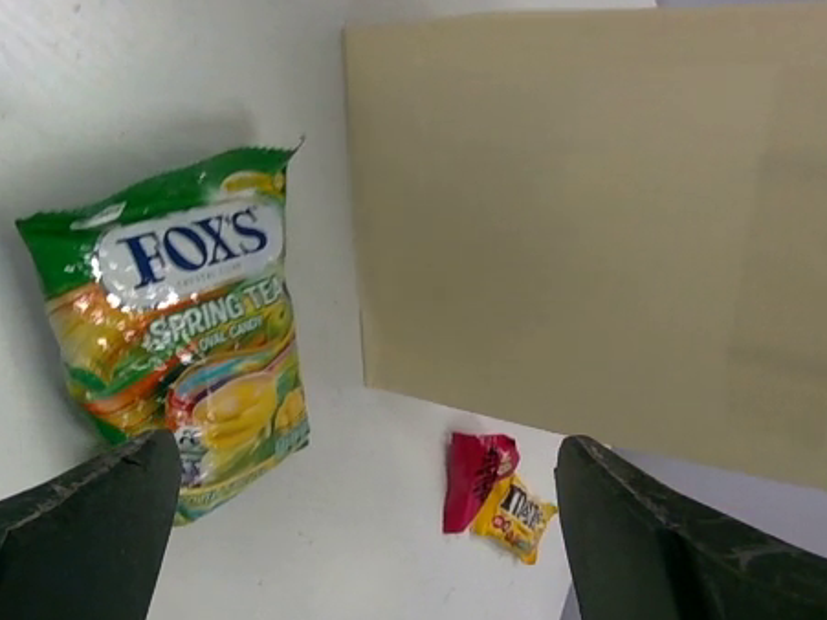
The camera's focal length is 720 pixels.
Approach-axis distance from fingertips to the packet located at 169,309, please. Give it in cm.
11.5
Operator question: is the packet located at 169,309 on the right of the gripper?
no
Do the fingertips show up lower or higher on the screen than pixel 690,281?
lower
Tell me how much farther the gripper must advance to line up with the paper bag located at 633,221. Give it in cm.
16.6
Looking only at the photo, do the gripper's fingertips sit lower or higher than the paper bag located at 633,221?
lower
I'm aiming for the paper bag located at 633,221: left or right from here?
right
